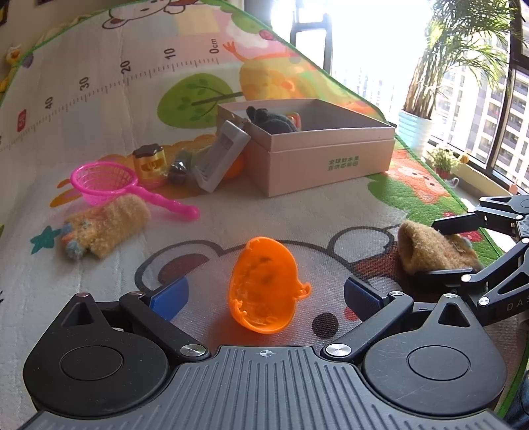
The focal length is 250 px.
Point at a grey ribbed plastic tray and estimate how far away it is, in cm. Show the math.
Position in the image: (219, 155)
Opposite edges: (197, 183), (237, 125)
Size in pixels = √((237 − 197)² + (183 − 125)²) = 70 px
Real size ≈ 7.7 cm
Depth = focal length × real size ÷ size in pixels = 250 × 7.7 ÷ 70 = 27.5 cm
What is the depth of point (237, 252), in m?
0.199
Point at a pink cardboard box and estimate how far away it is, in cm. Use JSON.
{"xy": [331, 155], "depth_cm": 26.5}
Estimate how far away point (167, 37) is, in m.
0.414
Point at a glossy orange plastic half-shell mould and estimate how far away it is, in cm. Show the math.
Position in the image: (264, 284)
Opposite edges: (234, 266), (295, 308)
Size in pixels = √((295 − 234)² + (308 − 266)²) = 74 px
Real size ≈ 4.6 cm
Depth = focal length × real size ÷ size in pixels = 250 × 4.6 ÷ 74 = 15.5 cm
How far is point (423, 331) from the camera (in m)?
0.061
